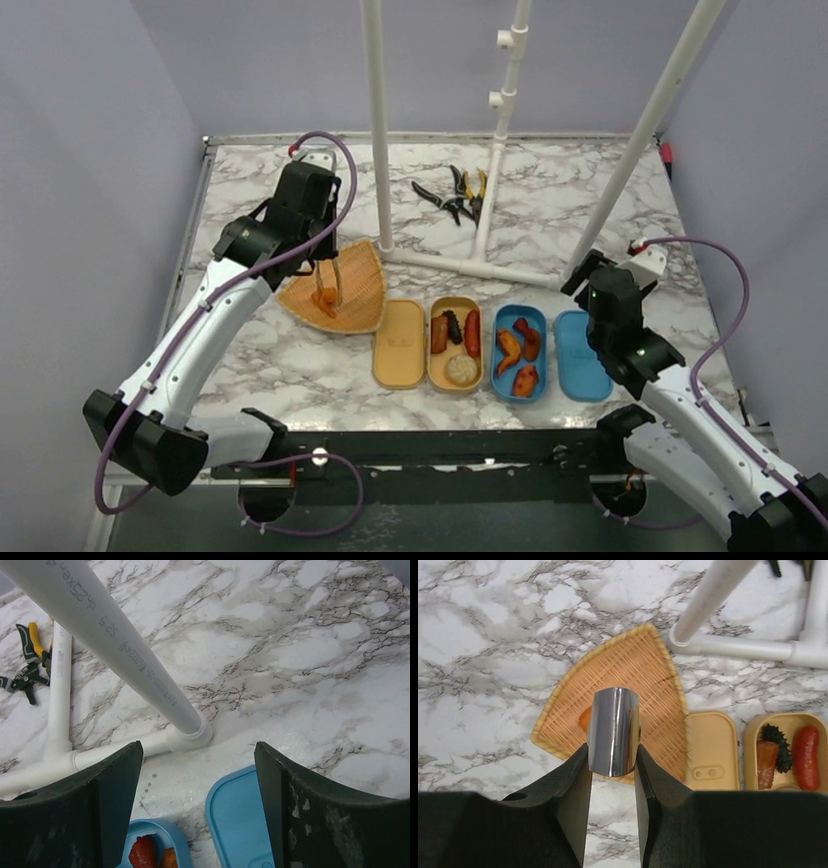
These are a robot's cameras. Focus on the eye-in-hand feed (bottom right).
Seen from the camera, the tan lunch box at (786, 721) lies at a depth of 37.0 centimetres.
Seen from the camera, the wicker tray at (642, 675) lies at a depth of 36.8 centimetres.
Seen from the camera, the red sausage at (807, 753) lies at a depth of 35.1 centimetres.
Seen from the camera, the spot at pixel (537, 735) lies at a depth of 34.9 centimetres.
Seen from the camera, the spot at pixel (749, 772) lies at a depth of 35.9 centimetres.
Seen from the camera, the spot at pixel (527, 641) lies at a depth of 38.4 centimetres.
